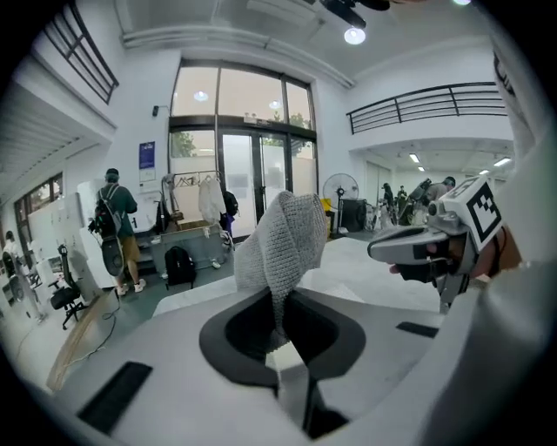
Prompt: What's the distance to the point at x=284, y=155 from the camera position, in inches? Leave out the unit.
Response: 117.4

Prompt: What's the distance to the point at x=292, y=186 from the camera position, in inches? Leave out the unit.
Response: 127.5

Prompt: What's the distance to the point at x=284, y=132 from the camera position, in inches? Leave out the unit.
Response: 111.6

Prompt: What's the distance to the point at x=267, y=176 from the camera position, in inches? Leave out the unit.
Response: 113.7

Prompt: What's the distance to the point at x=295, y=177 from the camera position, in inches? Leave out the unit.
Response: 127.7

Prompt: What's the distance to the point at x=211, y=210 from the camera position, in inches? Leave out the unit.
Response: 82.6

